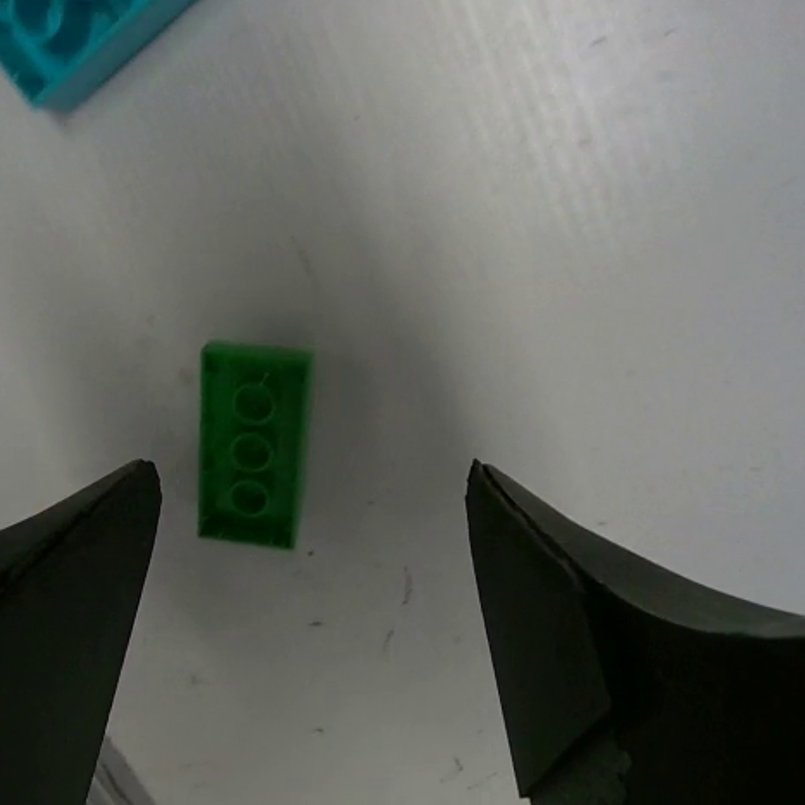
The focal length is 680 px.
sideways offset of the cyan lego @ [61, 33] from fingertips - left: 6.1 cm
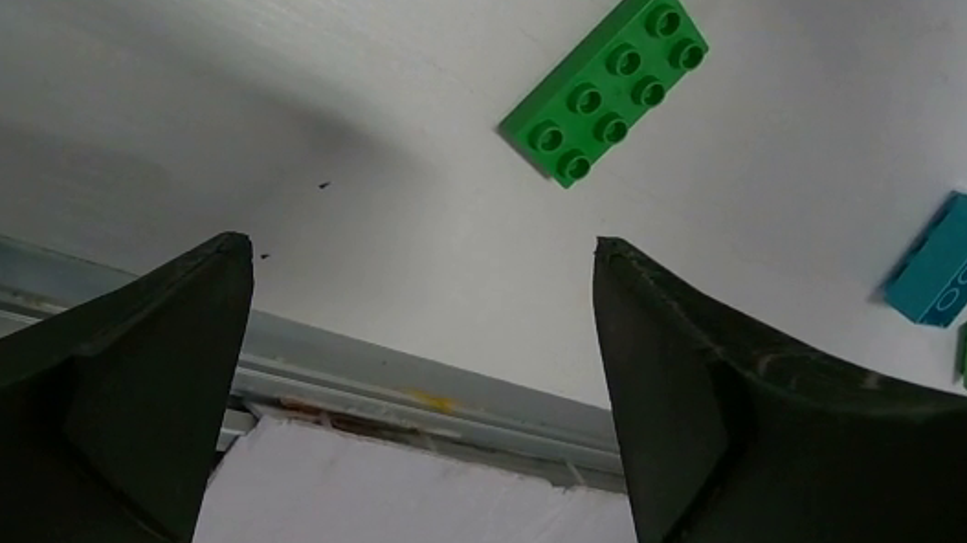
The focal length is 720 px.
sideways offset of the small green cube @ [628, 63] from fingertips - right: 6.0 cm
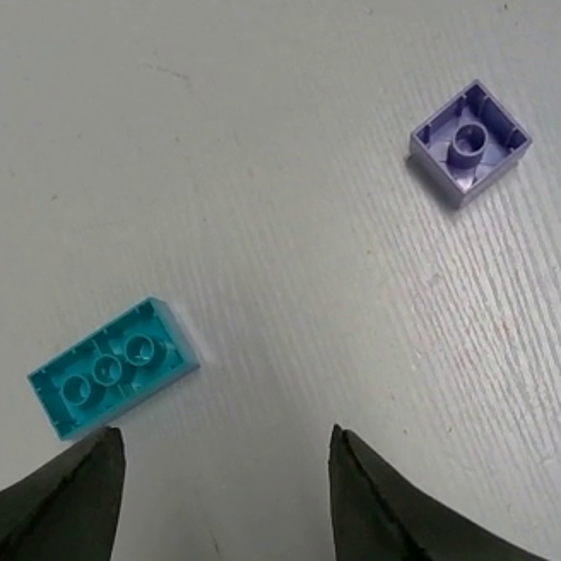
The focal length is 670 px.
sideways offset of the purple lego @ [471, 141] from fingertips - right: 8.9 cm
